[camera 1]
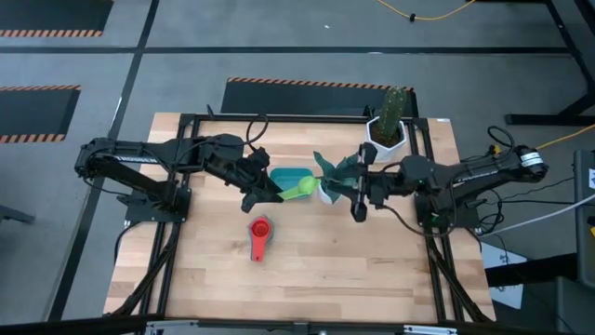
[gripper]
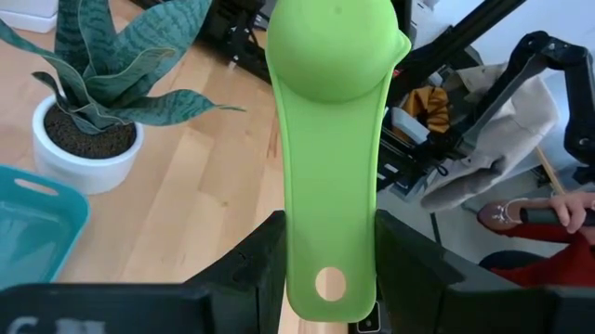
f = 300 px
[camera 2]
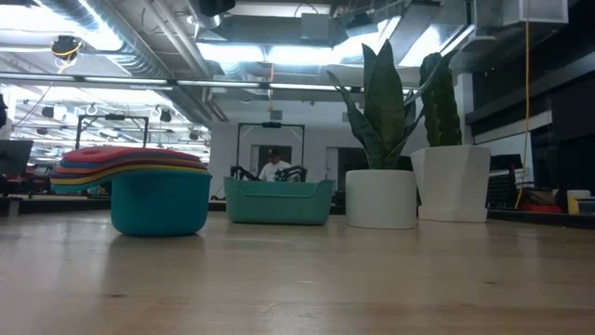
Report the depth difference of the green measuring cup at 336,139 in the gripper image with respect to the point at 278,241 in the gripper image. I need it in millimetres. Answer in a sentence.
From the viewpoint, the green measuring cup at 336,139 in the gripper image is farther than the point at 278,241 in the gripper image by approximately 22 mm.
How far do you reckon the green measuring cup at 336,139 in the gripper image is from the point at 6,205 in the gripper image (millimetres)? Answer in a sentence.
A straight line from the green measuring cup at 336,139 in the gripper image to the point at 6,205 in the gripper image would be 362 mm long.
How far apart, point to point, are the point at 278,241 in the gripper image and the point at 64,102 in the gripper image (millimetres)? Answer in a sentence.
The point at 278,241 in the gripper image and the point at 64,102 in the gripper image sit about 271 mm from each other.
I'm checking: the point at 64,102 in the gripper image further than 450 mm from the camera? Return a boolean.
False
